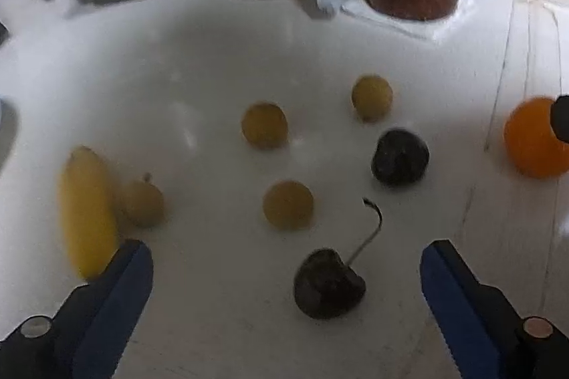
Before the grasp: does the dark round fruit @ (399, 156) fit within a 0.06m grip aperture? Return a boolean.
true
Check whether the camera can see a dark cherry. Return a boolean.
true
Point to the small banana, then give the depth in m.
(85, 210), 0.184m
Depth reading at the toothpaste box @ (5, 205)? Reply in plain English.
The camera can't see the toothpaste box from here.
